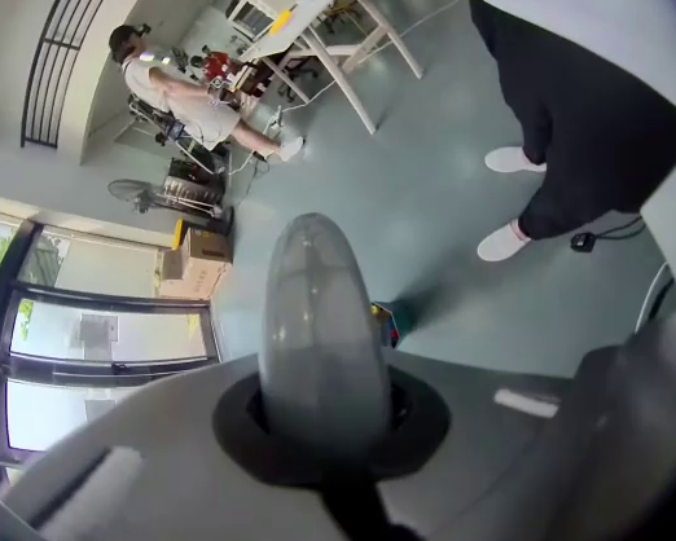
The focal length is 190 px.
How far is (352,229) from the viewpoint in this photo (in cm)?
108.1

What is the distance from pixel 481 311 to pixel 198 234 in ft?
8.095

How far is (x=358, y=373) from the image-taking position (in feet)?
0.260

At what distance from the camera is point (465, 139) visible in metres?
0.719

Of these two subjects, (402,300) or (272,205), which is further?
(272,205)

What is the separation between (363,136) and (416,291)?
975 mm

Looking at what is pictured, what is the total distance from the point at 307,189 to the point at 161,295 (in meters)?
2.077

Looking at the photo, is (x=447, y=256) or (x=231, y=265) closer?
(x=447, y=256)

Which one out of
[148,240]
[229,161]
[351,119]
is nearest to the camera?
[351,119]

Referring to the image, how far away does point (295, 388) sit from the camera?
76 millimetres

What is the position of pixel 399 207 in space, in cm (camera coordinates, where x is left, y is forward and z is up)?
(-31.1, 92.6, 30.7)

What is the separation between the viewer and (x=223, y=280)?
80.29 inches

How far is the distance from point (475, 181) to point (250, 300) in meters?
1.806

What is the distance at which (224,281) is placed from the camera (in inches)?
79.68

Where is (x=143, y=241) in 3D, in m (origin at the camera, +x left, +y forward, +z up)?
(2.625, 1.879, 0.322)

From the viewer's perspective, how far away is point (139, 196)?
1291mm

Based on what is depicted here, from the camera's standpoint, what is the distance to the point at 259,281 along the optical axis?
1589mm

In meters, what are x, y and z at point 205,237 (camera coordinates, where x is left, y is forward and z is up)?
(1.491, 1.878, 0.346)

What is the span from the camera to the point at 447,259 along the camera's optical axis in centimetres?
79.6

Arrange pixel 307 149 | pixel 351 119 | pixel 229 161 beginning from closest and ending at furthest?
pixel 351 119, pixel 307 149, pixel 229 161

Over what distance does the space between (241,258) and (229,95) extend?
4.740 feet

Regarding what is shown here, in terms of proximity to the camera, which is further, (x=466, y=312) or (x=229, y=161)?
(x=229, y=161)

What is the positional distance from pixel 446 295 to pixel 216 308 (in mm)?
2349
